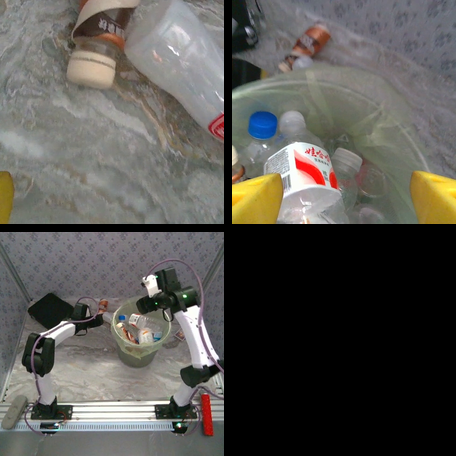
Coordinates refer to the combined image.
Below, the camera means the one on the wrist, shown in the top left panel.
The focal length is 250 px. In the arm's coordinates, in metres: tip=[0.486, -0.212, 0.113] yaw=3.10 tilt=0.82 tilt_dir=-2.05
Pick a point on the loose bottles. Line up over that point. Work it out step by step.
Loose bottles: pixel (206, 89)
Where the gripper would land: (68, 173)
Gap right in the picture ≈ 0.081 m
Gap up in the picture ≈ 0.055 m
Picture right, in the arm's axes = (cos(yaw), sin(yaw)) = (cos(3.10), sin(3.10)) = (-0.999, 0.042)
Picture up, in the arm's axes = (-sin(yaw), cos(yaw)) = (-0.042, -0.999)
Move = gap right · picture right + gap up · picture up = 0.081 · (-0.999, 0.042) + 0.055 · (-0.042, -0.999) = (-0.083, -0.052) m
New position = tip + move = (0.486, -0.212) + (-0.083, -0.052) = (0.403, -0.264) m
Length of the move = √((-0.083)² + (-0.052)²) = 0.098 m
Already lined up (within 0.02 m)? 0.098 ≥ 0.02, so no
